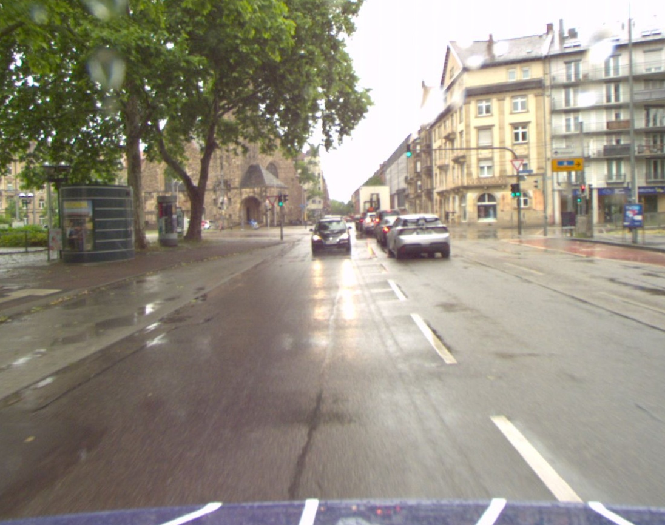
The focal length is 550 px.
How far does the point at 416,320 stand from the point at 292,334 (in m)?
2.02

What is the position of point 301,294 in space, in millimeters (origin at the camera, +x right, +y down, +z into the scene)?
(-721, 701, 12386)

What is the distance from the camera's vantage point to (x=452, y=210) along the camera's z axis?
246 feet

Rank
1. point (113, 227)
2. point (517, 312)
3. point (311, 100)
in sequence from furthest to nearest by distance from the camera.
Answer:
point (311, 100)
point (113, 227)
point (517, 312)

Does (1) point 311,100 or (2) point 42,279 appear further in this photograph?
(1) point 311,100

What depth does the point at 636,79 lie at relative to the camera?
57.9 metres

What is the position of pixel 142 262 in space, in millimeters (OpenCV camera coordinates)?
(-7201, -43, 20572)

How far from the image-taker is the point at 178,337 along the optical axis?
8616 millimetres

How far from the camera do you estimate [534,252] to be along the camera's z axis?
2221 cm

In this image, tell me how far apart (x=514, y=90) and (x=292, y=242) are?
39.8 meters

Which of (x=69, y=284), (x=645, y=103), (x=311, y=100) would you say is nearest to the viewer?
(x=69, y=284)

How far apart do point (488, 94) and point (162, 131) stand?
42271mm

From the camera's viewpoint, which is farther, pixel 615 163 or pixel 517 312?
pixel 615 163

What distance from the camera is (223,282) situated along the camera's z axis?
15894 millimetres

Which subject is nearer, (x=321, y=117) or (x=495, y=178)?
(x=321, y=117)

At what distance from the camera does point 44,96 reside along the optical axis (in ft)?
88.3

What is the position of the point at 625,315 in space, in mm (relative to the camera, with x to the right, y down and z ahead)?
(4509, 796, 8816)

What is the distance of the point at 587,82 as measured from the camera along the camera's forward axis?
2315 inches

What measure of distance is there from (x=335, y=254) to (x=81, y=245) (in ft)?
33.7

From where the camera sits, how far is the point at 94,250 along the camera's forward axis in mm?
18437

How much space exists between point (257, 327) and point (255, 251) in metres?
18.8

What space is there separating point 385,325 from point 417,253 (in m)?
9.99

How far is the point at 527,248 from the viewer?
2385 cm
